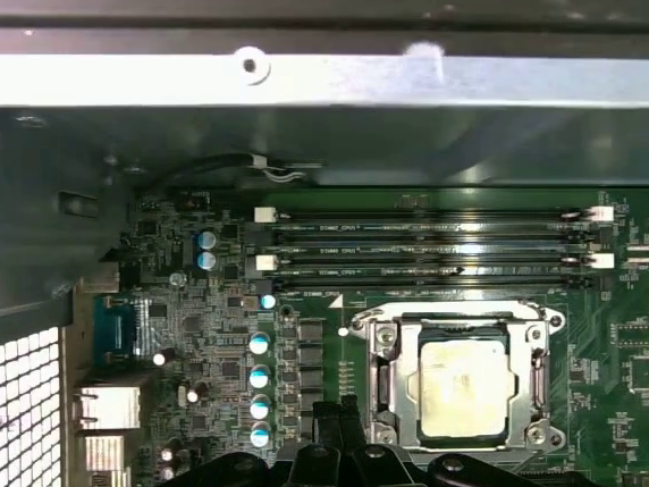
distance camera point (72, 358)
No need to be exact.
about 0.17 m
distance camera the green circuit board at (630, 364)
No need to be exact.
about 0.22 m
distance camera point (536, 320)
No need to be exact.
about 0.21 m
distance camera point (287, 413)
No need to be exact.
about 0.21 m
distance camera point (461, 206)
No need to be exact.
about 0.21 m
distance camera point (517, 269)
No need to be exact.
about 0.21 m
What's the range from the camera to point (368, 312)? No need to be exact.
about 0.21 m
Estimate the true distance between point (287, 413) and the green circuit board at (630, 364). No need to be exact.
about 0.16 m
